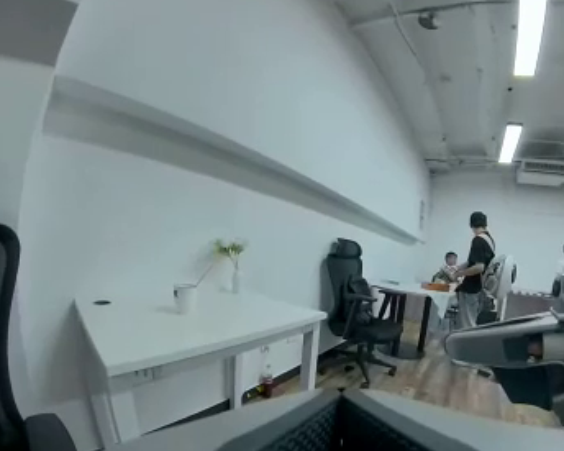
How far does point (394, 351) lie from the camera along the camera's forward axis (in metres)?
2.143

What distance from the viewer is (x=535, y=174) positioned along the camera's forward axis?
3.144 m

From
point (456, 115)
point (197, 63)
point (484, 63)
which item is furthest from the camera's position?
point (456, 115)

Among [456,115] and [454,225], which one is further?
[454,225]

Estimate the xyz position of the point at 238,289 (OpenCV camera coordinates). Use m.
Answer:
(-0.228, 0.320, 1.249)

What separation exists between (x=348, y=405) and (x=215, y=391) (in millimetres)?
1487

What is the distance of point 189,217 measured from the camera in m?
1.184

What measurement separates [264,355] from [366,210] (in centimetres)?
163.4

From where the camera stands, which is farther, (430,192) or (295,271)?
(430,192)

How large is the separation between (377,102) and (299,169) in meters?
1.674

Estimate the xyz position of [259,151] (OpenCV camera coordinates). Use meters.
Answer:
(-0.119, -0.380, 1.296)

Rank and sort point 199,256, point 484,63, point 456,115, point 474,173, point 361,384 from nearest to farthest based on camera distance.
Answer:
point 199,256 → point 361,384 → point 484,63 → point 456,115 → point 474,173

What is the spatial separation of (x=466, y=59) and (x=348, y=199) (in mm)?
2346

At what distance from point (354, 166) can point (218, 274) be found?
1467mm

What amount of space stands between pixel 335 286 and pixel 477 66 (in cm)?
310.5

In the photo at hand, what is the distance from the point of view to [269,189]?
1578 millimetres

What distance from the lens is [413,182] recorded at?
3742mm

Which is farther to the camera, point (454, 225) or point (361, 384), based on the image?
point (454, 225)

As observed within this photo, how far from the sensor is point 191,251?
46.71 inches

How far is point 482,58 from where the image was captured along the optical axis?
205.5 cm

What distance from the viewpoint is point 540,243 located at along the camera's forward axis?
3202 millimetres

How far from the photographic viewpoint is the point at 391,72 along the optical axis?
2.585 metres

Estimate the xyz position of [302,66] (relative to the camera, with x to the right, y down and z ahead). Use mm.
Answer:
(96, -1049, 1533)
